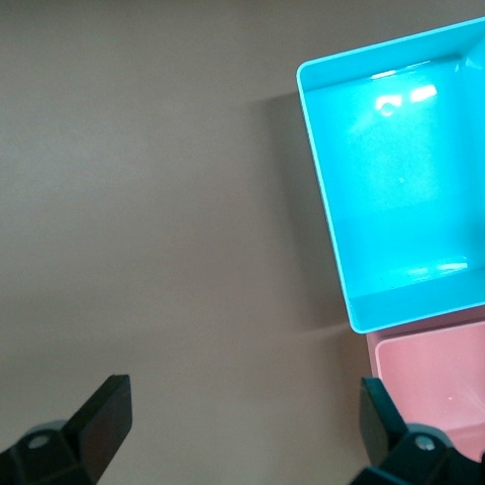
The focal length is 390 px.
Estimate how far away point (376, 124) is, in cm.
52.7
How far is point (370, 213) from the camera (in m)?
0.549
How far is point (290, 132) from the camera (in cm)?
52.6
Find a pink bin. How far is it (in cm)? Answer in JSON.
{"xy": [482, 374], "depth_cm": 59.0}
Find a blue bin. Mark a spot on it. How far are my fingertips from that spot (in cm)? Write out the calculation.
Where the fingertips would meet: pixel (249, 386), depth ≈ 16.4 cm
Blue bin: pixel (415, 118), depth ≈ 52.6 cm
Forward = object depth − fingertip depth = 52.6 − 16.4 = 36.2 cm
Right of the fingertips ≈ 20.1 cm
Down from the fingertips ≈ -22.9 cm
Straight-line distance = √(forward² + right² + down²) = √(36.2² + 20.1² + (-22.9)²) = 47.3 cm
